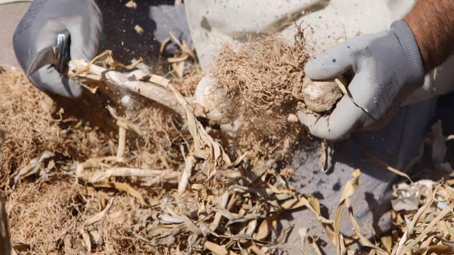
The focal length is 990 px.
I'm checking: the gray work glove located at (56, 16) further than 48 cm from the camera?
Yes.
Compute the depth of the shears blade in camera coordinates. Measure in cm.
108.7 cm.
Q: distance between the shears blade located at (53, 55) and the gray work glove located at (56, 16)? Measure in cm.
6.2 cm.
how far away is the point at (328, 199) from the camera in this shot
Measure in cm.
115.5 cm.
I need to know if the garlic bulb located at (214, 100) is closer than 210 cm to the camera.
Yes.
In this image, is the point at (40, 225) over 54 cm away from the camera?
Yes.
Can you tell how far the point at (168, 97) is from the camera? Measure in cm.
107.2 cm.
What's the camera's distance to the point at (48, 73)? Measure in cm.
109.6 cm.
